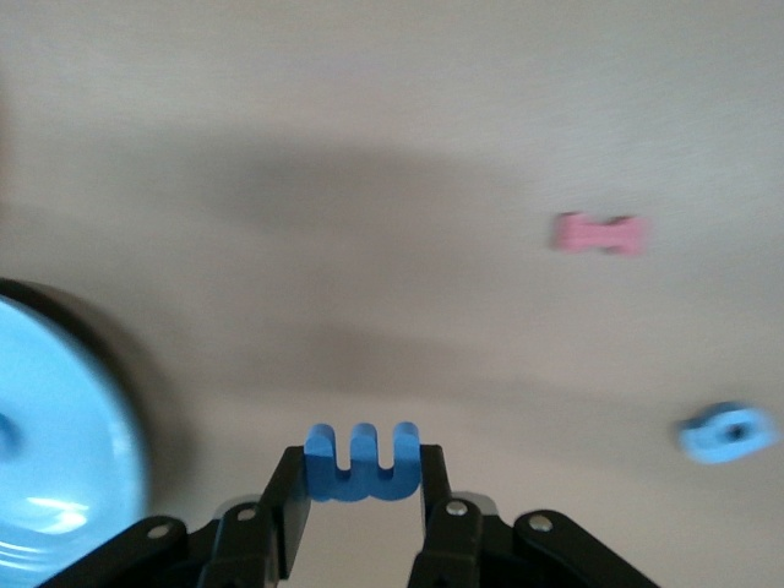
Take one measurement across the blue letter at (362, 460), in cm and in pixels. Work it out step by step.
Actual size ~ 2.3 cm
Edge pixels: (362, 423), (362, 499)
Apparent size = 499 - 423 = 76 px
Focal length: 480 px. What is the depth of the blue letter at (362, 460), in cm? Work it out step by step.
Depth = focal length * actual size / apparent size = 480 * 2.3 / 76 = 14.5 cm
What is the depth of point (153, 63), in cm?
21.4
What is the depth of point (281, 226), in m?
0.226
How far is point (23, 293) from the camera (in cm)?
25.2
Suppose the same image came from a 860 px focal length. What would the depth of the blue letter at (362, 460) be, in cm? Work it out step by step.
Depth = focal length * actual size / apparent size = 860 * 2.3 / 76 = 26.0 cm
